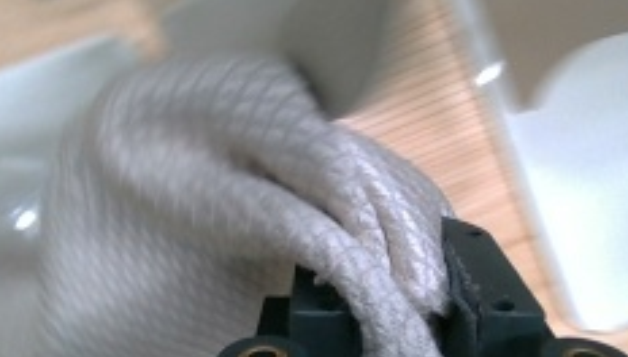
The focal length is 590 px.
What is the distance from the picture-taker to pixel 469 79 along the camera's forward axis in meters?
0.20

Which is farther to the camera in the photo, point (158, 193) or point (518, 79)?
point (518, 79)

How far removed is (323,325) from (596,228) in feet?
0.46

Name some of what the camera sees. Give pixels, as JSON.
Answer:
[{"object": "upright white panel", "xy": [355, 1]}]

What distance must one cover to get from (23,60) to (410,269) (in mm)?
147

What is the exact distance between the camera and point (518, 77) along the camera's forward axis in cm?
20.0

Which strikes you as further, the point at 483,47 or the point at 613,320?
the point at 483,47

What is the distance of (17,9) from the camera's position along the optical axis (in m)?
0.19

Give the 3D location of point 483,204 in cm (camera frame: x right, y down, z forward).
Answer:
(5.3, 0.8, 18.2)

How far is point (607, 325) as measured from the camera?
0.17 meters

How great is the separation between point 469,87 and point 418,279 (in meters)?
0.12

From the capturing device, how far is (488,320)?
0.07 m

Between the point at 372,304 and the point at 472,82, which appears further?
the point at 472,82

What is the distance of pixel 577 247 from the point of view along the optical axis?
0.591 ft

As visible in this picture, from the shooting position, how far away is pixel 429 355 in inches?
3.05

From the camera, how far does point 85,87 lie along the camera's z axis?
18.0 cm

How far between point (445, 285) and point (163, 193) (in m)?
0.06

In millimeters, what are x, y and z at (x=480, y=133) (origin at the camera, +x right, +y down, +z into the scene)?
(54, -14, 190)
